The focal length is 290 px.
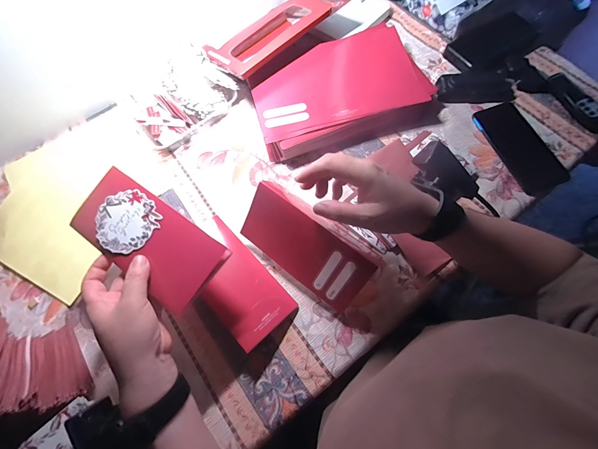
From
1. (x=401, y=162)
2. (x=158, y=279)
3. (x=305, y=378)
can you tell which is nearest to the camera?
(x=158, y=279)

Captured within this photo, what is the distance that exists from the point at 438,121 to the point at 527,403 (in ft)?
1.338

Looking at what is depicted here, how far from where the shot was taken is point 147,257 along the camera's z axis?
306 millimetres

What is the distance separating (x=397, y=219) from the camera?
27.7cm

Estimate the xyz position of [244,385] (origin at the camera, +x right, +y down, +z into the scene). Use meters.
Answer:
(-0.066, 0.194, 0.345)

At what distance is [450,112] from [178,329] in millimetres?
529

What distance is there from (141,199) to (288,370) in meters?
0.265

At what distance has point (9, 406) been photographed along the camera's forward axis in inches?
11.11

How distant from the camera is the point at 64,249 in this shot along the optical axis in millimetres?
413

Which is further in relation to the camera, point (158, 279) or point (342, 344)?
point (342, 344)

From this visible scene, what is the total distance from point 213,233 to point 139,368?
0.208 metres

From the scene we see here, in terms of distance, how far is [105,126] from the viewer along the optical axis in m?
0.516

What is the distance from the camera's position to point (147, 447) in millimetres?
238

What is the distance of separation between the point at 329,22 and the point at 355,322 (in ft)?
1.805

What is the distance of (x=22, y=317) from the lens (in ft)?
1.262

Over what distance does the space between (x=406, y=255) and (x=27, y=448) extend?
47.8 cm

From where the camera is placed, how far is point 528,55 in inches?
21.15

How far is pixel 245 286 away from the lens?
14.50 inches

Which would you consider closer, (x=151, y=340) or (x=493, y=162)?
(x=151, y=340)

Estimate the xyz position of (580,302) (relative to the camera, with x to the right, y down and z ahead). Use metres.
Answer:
(0.258, 0.072, 0.261)

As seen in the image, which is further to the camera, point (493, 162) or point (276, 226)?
point (493, 162)

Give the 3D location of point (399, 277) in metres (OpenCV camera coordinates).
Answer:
(0.135, 0.070, 0.382)

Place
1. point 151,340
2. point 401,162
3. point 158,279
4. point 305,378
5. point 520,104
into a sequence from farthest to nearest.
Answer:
point 520,104 → point 401,162 → point 305,378 → point 158,279 → point 151,340
